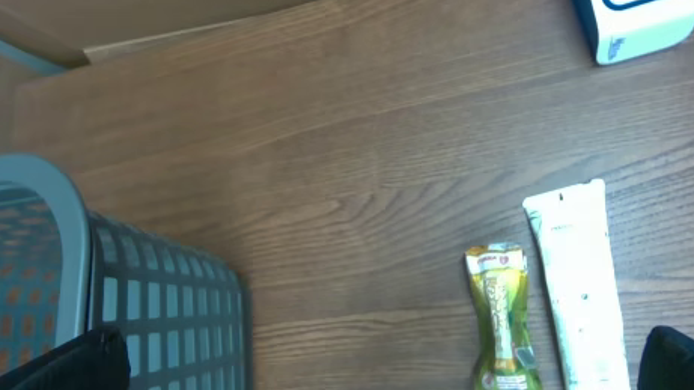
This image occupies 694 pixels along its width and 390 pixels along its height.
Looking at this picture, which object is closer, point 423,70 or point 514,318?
point 514,318

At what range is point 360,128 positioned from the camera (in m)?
0.547

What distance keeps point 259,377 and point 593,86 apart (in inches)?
18.00

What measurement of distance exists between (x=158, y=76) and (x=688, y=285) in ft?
2.116

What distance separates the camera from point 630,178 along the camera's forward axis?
449mm

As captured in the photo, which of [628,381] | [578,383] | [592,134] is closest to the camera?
[628,381]

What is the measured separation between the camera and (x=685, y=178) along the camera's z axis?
43.4cm

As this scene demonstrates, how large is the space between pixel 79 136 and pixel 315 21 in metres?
0.357

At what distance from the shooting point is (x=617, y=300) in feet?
1.350

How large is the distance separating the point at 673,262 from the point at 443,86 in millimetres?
281

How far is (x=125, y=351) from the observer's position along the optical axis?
91mm

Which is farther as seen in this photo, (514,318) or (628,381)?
(514,318)

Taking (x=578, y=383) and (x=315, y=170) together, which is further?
(x=315, y=170)

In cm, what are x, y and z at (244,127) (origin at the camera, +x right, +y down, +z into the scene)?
(-12.2, -8.2, 59.5)

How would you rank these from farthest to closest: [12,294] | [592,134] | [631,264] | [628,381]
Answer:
[12,294]
[592,134]
[631,264]
[628,381]

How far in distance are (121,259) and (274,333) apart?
0.788 ft

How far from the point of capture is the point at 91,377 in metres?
0.084

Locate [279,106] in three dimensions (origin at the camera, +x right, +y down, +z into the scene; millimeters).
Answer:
(-79, -106, 586)

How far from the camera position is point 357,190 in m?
0.533

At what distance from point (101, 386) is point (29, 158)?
0.882ft

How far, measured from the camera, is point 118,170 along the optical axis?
0.641 meters

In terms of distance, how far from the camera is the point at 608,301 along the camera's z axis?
0.404m

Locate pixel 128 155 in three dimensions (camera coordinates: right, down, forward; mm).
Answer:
(-278, -51, 641)
